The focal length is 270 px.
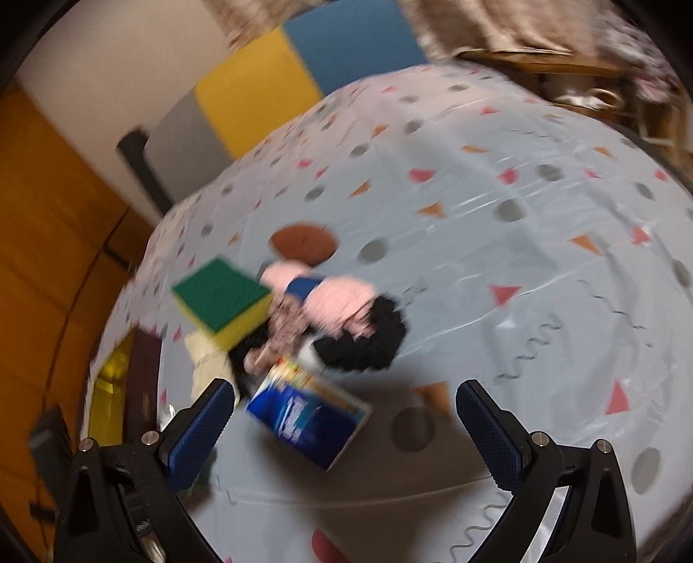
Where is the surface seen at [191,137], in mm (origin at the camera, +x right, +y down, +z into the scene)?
(-572, -617, 732)

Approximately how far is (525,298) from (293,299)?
0.18m

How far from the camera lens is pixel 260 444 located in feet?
0.66

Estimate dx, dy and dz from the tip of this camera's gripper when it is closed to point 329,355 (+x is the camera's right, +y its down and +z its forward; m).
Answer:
(-0.012, 0.000, 0.053)

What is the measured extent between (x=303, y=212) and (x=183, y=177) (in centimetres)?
86.4

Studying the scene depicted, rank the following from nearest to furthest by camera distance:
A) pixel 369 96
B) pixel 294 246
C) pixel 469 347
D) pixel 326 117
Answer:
pixel 469 347 → pixel 294 246 → pixel 369 96 → pixel 326 117

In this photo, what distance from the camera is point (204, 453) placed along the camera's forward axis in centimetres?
7.4

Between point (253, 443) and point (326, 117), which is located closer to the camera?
point (253, 443)

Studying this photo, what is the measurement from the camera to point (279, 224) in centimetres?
36.3

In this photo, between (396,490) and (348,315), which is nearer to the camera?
(396,490)

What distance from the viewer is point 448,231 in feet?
0.75

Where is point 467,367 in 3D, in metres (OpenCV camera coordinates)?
(0.084, 0.045, 0.166)

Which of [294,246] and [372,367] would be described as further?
[294,246]

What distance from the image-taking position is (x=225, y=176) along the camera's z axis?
2.389 ft

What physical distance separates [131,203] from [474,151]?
1748 mm

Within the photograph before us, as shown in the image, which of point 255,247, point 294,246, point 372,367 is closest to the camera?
point 372,367

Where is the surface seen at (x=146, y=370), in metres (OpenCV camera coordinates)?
(-0.290, 0.100, 0.300)

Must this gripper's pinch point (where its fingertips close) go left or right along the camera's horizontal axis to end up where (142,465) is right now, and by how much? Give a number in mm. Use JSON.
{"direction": "left", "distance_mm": 57}

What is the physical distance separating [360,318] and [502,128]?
12.93 inches

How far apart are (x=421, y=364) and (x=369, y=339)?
44 mm

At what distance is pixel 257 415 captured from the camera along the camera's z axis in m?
0.17

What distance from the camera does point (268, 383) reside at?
0.17 meters

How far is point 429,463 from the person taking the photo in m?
0.14

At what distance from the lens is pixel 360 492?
0.15 meters

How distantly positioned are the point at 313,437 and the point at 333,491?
0.05 metres

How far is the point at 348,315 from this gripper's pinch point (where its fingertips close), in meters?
0.07

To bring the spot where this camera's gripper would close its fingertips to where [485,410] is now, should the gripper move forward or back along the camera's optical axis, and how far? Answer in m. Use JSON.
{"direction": "back", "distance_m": 0.050}
